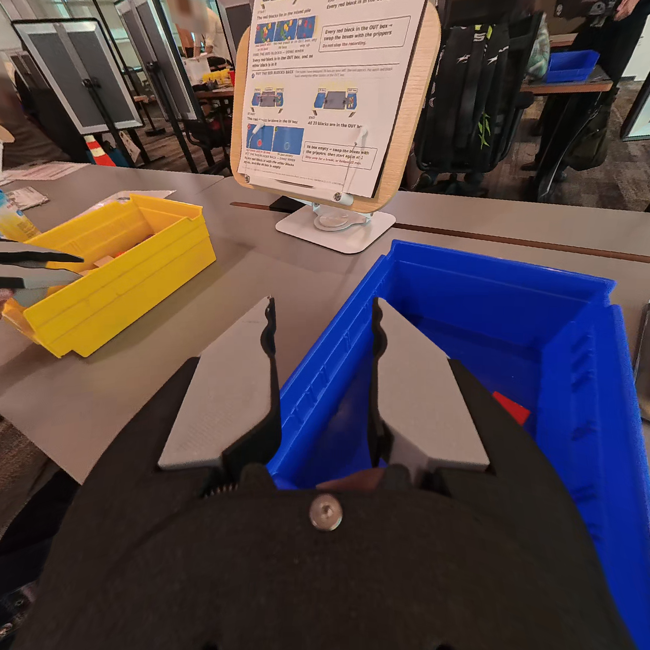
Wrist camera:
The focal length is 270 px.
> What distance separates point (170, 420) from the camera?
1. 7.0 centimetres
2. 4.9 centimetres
1. 7.0 centimetres
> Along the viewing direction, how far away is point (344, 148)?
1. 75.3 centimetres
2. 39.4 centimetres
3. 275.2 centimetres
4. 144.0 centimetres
2. 39.4 centimetres
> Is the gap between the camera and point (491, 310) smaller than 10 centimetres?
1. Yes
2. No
2. No
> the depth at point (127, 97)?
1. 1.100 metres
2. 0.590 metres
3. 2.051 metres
1. 1.100 metres
